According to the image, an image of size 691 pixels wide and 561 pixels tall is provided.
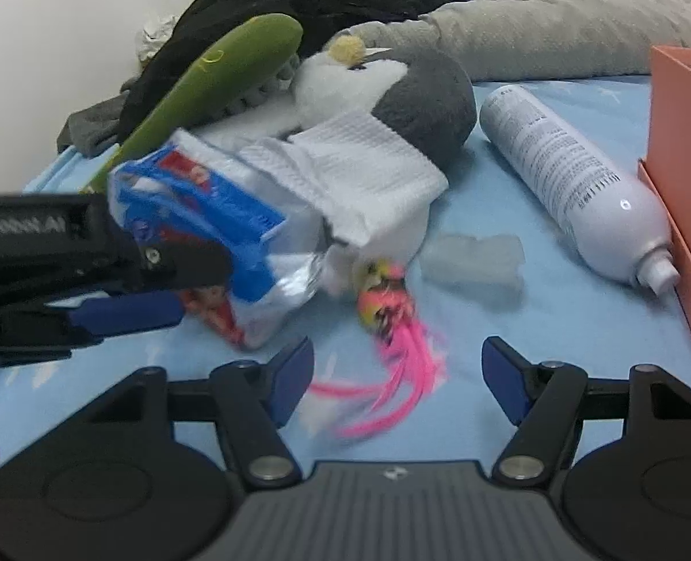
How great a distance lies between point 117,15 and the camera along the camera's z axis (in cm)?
135.8

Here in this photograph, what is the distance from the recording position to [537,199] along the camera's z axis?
0.927ft

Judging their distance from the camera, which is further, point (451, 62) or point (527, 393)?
point (451, 62)

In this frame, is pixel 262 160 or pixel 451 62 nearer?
pixel 262 160

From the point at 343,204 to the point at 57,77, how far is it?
161.0cm

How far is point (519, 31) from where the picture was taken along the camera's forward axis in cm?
41.3

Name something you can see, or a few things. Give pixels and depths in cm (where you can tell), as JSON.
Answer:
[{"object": "blue tissue pack", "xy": [201, 210], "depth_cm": 22.2}, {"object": "tasselled toy", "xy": [391, 325], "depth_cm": 22.5}, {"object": "bed", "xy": [506, 325]}, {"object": "white spray can", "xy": [569, 181], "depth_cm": 22.5}, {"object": "white cloth", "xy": [357, 175], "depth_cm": 25.1}]

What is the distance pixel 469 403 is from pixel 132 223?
0.235 metres

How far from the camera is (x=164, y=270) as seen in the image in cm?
14.1

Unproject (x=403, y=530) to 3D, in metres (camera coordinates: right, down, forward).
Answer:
(0.006, 0.032, 0.047)

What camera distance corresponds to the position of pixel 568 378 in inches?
3.27

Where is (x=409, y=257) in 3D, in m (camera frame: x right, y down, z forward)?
(0.040, -0.014, 0.263)

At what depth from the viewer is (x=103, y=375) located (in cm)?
25.5

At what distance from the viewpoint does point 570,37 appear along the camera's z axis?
0.392 m

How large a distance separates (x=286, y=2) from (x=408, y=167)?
1.187 ft

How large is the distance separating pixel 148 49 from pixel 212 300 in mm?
1807

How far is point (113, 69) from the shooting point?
144.0 centimetres

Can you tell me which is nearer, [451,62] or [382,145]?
[382,145]
